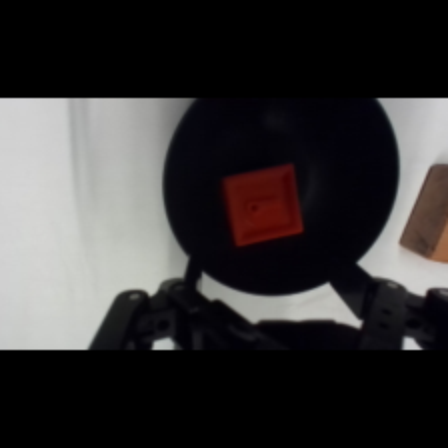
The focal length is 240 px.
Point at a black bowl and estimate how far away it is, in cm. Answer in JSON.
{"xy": [343, 151], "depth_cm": 21.1}
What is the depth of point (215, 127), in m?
0.207
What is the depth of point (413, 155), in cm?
23.7
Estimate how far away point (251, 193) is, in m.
0.196
